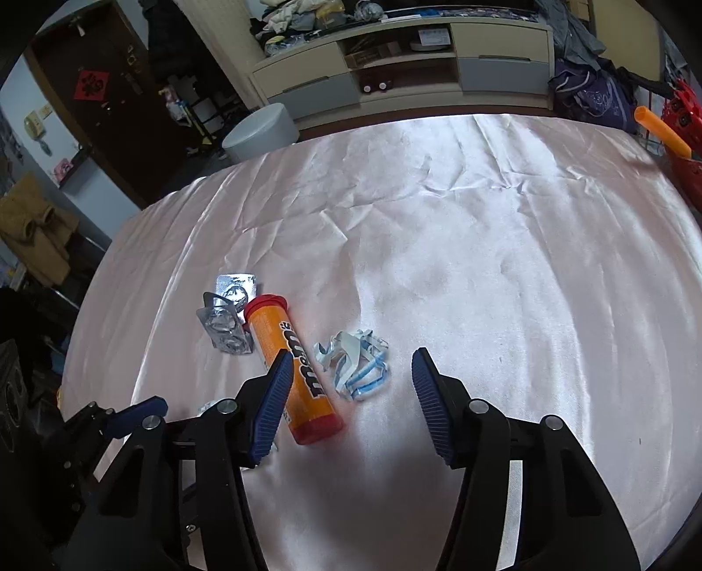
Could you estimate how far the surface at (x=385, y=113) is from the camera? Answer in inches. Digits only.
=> 44.8
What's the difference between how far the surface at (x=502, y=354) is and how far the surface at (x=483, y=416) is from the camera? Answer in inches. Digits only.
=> 2.5
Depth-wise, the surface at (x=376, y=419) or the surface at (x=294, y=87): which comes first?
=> surface at (x=376, y=419)
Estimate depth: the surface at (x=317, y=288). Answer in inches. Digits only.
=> 7.8
